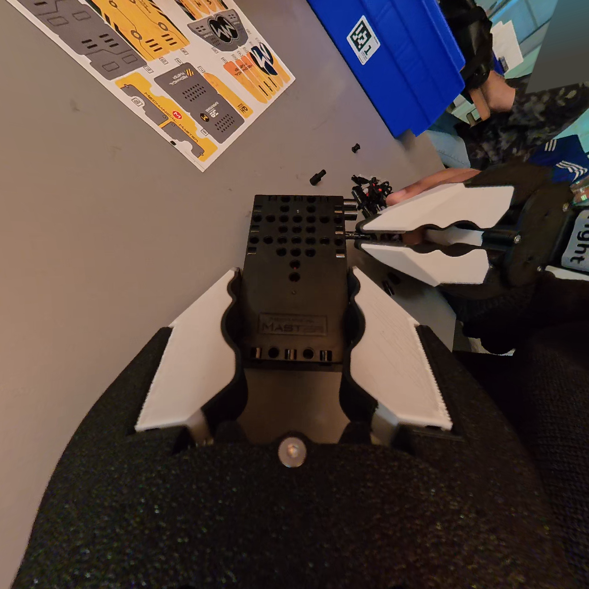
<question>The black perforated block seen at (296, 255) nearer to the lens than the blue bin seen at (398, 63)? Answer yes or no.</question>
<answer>Yes.</answer>
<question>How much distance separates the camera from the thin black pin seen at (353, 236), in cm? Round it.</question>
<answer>About 15 cm from the camera.</answer>
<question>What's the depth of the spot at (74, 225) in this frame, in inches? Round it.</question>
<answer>About 4 in.</answer>
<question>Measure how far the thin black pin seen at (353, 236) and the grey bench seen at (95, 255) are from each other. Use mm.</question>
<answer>Somewhere around 132 mm.</answer>
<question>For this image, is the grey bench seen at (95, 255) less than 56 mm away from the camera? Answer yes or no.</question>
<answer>No.</answer>
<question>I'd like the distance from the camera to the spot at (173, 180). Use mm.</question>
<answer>About 146 mm from the camera.</answer>
